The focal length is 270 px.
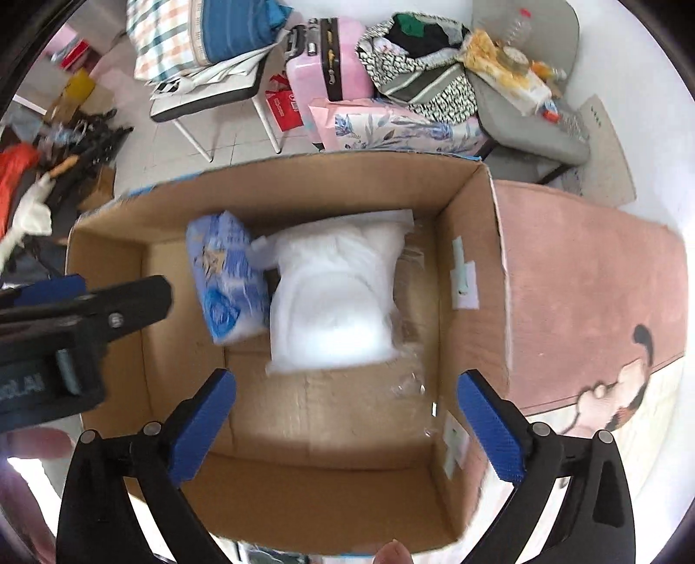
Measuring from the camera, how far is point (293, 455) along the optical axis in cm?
23.6

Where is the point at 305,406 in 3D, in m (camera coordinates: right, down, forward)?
(-0.038, 0.107, 0.237)

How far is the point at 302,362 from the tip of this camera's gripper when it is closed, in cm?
6.7

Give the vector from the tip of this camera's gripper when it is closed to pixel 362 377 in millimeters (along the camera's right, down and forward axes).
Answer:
(14, 39, 105)

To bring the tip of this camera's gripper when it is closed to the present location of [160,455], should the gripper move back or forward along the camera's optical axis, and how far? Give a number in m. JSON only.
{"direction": "back", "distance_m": 0.077}

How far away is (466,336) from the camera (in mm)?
171

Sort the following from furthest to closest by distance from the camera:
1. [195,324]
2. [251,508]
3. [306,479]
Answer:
[195,324]
[306,479]
[251,508]

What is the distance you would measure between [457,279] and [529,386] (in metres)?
0.166

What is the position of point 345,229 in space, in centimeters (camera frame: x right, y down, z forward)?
(0.0, -4.6, 18.6)

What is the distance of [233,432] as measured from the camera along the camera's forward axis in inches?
9.47

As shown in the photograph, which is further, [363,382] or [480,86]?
[480,86]

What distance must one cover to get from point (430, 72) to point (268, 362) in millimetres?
825

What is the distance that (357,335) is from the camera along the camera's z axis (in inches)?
6.93

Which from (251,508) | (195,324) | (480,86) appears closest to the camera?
(251,508)

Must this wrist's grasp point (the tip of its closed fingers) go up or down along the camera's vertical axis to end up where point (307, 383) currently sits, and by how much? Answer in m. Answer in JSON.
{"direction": "down", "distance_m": 0.046}

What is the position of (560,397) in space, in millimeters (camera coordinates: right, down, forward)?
(255, 123, 224)

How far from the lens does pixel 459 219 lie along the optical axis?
17.3cm

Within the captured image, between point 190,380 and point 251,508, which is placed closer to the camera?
point 251,508

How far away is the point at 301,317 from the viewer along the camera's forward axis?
0.179 metres

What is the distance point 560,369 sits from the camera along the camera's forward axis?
22.4cm

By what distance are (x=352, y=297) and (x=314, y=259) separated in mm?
36

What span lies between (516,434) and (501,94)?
0.849 meters

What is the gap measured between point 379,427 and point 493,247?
190mm

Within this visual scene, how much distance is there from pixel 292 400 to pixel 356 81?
75.6cm

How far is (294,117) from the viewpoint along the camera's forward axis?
36.25 inches

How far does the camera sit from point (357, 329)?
175 millimetres
